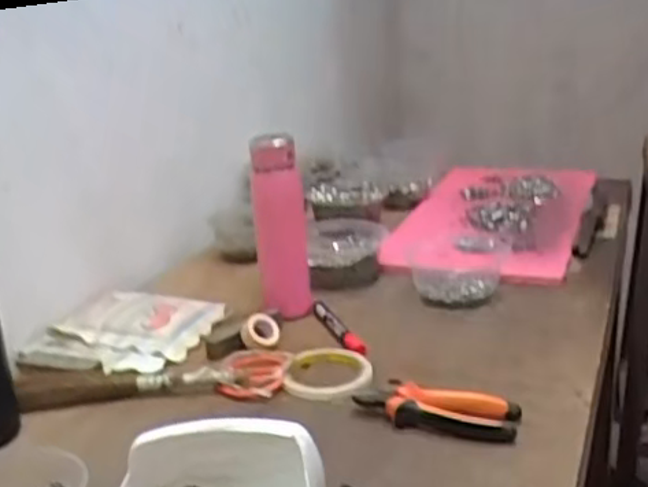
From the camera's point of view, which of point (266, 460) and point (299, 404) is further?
point (299, 404)

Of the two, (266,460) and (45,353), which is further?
(45,353)

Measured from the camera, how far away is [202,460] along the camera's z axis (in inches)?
23.74

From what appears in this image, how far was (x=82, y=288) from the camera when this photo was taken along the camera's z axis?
4.083 ft

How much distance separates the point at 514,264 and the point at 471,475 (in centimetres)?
50.2

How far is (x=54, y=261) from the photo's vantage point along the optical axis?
122.7 cm

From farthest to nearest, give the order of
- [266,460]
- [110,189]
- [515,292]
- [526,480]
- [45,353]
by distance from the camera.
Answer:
[110,189] > [515,292] > [45,353] > [526,480] > [266,460]

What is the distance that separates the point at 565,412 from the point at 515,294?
0.908 ft

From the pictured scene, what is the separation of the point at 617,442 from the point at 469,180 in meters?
0.75

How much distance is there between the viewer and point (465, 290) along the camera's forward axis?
990 millimetres

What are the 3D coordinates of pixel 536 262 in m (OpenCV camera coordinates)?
(0.298, 0.027, 1.133)

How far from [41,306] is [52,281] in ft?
0.16

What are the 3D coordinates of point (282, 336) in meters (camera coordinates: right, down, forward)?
(-0.047, 0.107, 0.912)

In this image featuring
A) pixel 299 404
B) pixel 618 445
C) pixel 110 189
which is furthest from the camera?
pixel 618 445

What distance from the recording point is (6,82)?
111.7 cm

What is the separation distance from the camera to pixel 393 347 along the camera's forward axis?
84.9 cm

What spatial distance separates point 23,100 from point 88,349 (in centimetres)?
43.3

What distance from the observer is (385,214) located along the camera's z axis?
1.42m

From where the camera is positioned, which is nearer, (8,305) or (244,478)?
(244,478)

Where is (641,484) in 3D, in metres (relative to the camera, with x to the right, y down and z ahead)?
(0.657, 0.499, 1.676)

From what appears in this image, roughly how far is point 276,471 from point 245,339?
0.33m

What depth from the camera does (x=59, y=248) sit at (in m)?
1.22

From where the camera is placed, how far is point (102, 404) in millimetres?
796
